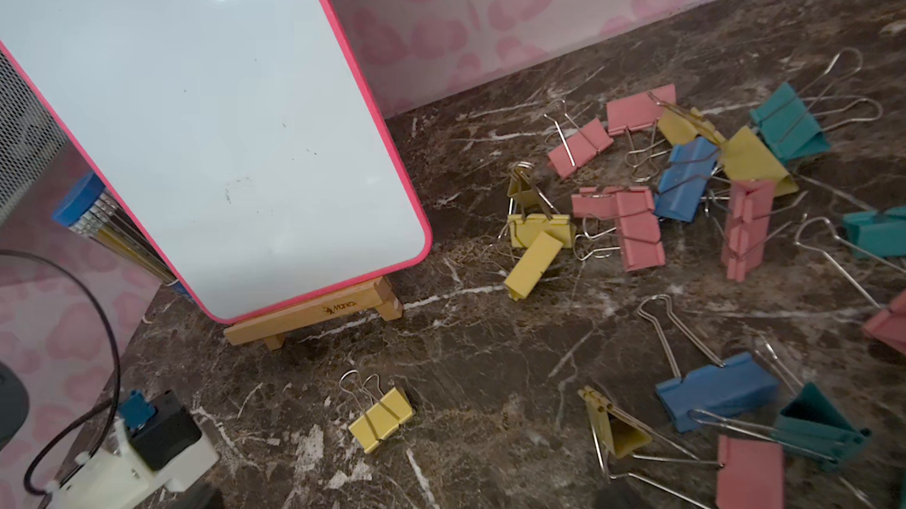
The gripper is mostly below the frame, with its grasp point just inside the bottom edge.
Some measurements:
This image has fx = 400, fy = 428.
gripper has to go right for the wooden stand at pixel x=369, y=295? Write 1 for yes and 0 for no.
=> 0
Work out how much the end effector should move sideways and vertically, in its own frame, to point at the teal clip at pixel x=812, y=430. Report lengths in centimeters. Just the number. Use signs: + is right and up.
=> 18.1, -4.6
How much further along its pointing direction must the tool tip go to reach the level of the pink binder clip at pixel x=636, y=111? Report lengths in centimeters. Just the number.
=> 30.2
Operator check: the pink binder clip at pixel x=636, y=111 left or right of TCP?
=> right
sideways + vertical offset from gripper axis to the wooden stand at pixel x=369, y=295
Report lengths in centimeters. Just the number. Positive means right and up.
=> -3.1, -7.5
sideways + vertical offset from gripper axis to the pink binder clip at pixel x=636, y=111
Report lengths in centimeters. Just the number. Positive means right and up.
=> 19.7, 5.8
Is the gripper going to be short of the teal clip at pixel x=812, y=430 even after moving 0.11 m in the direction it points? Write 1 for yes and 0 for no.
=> 0
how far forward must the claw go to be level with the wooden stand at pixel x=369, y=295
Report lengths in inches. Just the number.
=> 9.3
